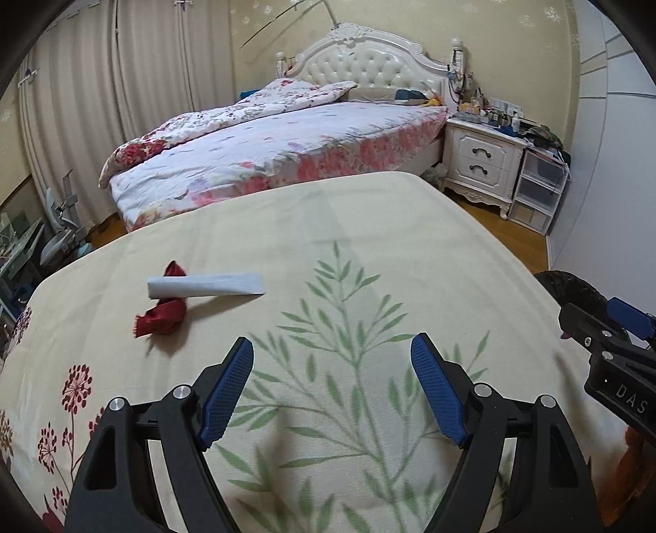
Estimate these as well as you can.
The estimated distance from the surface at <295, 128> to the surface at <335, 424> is 85.8 cm.
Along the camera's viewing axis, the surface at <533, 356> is 12.8 cm out.
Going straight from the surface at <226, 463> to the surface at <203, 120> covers 180.9 cm.
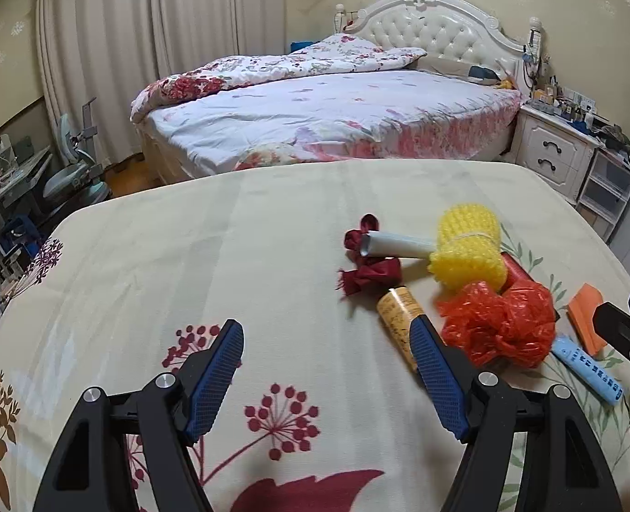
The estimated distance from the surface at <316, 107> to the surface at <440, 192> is 44.7 cm.
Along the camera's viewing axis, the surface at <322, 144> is 45.3 cm out.
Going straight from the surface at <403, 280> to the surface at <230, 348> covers 14.0 cm.
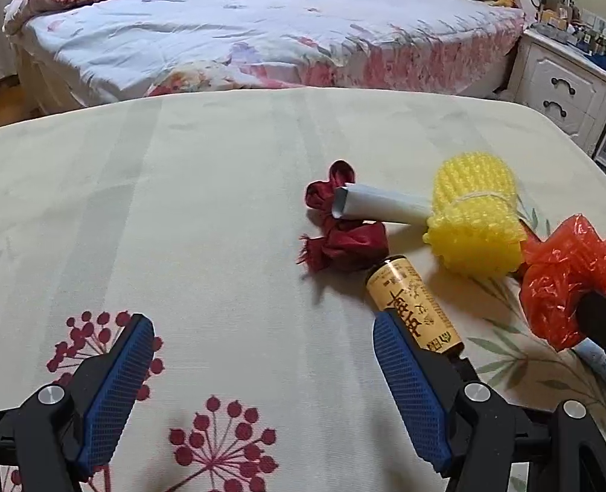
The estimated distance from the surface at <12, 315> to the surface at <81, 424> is 13.3 cm.
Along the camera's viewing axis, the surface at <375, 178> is 24.4 cm out.
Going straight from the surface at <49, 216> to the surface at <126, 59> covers 36.9 cm.
